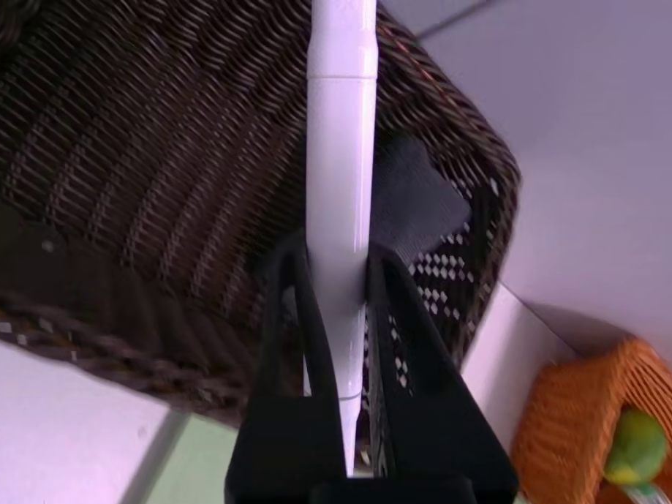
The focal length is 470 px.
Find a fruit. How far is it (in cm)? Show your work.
Pixel: (635, 446)
Edge pixels: (628, 487), (648, 415)
Size in the image = √((648 - 628)² + (487 - 415)²) = 75 px
Physical size ≈ 7.5 cm
Depth = focal length × physical size / size in the image = 470 × 7.5 / 75 = 47.0 cm
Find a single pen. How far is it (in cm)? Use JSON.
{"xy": [340, 183], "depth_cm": 12.1}
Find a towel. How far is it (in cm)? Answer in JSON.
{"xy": [417, 197], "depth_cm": 26.1}
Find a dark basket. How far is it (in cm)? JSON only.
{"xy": [87, 183], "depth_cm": 24.7}
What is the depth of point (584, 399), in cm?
40.7
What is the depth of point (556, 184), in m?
0.290
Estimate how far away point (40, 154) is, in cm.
23.5
